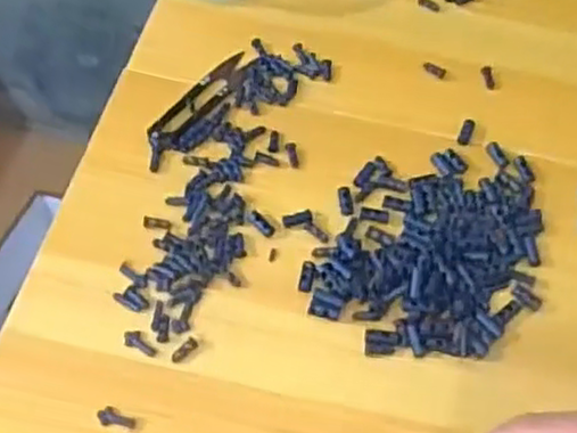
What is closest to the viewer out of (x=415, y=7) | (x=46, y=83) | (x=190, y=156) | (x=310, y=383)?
(x=310, y=383)

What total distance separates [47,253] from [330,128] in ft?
0.649

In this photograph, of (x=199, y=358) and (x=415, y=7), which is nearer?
(x=199, y=358)

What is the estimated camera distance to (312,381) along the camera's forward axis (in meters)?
0.449

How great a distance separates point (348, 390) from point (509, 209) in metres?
0.157

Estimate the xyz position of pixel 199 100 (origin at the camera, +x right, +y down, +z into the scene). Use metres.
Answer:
(-0.060, -0.078, 0.551)

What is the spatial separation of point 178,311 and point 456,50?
27.5cm

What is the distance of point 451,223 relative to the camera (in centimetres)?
50.0

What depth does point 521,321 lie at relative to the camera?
47.3 centimetres

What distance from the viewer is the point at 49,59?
3.437ft

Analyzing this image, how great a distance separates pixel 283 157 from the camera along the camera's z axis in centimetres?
52.8

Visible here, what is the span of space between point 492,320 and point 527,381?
0.124 feet

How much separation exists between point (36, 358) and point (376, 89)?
28.3 cm

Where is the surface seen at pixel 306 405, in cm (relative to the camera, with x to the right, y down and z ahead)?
(1.0, 10.2, 44.3)

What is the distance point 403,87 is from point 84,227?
23.5cm

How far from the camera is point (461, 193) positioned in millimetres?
515

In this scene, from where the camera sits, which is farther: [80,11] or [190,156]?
[80,11]

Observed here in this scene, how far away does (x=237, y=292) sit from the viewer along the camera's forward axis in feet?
1.565

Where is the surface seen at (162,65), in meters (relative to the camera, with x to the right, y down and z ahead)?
(-0.087, -0.104, 0.562)

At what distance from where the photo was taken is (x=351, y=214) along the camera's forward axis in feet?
1.659

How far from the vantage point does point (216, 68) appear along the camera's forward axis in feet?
1.857

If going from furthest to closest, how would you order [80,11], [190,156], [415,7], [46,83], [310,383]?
[46,83] → [80,11] → [415,7] → [190,156] → [310,383]

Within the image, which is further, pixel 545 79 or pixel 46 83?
pixel 46 83
